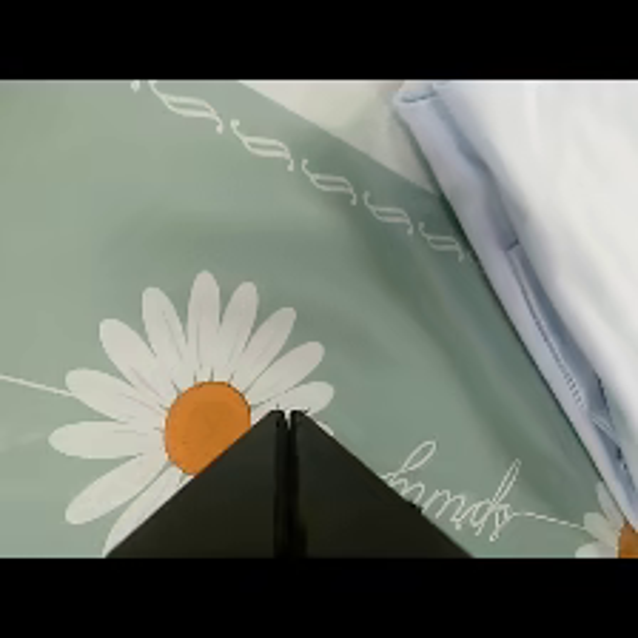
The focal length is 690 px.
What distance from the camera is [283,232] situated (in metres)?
0.281

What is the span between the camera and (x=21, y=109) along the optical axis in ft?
0.738

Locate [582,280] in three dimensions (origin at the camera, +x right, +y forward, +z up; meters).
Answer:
(0.160, 0.383, 0.028)

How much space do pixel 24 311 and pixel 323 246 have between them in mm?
124

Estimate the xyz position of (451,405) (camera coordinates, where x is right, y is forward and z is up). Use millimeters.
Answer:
(76, 339, -38)

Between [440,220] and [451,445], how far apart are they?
111mm

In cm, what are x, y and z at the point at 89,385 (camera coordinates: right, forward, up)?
(-7.4, 24.3, -2.0)

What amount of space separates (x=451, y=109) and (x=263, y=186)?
0.109 meters

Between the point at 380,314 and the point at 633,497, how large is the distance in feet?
0.766

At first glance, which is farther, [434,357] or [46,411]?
[434,357]

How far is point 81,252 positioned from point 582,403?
292mm

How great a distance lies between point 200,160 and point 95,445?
4.43 inches

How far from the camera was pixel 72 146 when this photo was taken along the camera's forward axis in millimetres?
234

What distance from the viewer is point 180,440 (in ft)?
0.861

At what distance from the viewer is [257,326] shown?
27.7 cm

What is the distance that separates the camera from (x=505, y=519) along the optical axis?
0.365 metres

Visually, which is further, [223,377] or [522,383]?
[522,383]

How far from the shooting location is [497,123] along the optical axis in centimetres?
33.9

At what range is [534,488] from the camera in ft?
1.235

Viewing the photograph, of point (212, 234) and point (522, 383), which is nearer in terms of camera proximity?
point (212, 234)

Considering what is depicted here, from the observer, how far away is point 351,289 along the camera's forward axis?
0.988ft
